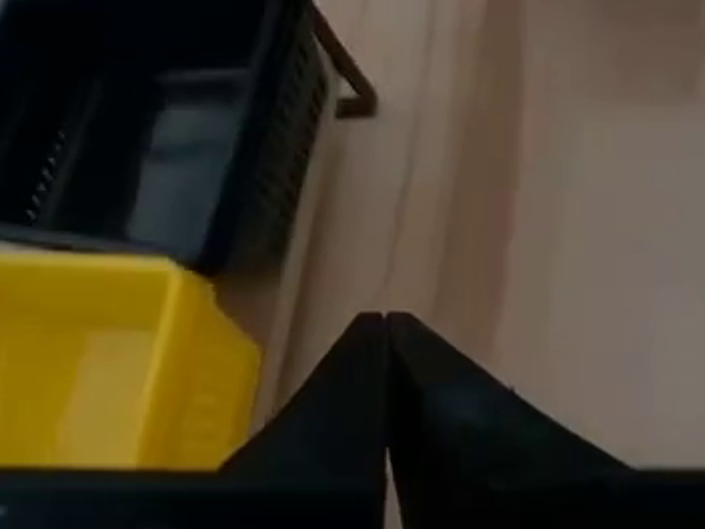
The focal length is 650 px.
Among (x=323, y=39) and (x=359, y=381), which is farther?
(x=323, y=39)

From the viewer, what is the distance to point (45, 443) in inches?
10.94

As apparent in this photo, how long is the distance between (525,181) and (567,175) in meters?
0.018

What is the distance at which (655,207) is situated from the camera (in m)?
0.254

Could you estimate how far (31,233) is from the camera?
0.802 ft

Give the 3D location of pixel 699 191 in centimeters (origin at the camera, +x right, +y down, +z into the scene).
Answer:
(13.2, -2.8, 24.9)

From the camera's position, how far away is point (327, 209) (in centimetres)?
32.6

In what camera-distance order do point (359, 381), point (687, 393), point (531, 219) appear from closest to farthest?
point (359, 381), point (687, 393), point (531, 219)

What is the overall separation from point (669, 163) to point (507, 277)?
0.078 meters

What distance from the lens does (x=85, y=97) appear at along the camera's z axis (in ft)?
1.052

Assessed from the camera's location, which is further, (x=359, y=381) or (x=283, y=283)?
(x=283, y=283)

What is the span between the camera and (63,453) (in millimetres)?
274

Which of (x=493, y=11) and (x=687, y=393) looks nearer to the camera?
(x=687, y=393)

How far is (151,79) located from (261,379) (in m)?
0.163

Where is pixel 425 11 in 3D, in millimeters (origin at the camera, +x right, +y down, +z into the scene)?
(39, -136, 343)

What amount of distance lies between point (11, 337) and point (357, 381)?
0.270m

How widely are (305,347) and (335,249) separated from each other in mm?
50

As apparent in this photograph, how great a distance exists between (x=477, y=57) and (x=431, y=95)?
0.029 meters

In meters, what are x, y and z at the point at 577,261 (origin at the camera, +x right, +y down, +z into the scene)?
(0.089, -0.001, 0.260)

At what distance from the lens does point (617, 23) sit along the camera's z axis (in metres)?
0.290

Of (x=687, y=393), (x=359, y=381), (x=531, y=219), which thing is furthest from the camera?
(x=531, y=219)

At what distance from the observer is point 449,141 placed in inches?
12.18

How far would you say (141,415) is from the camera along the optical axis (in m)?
0.180
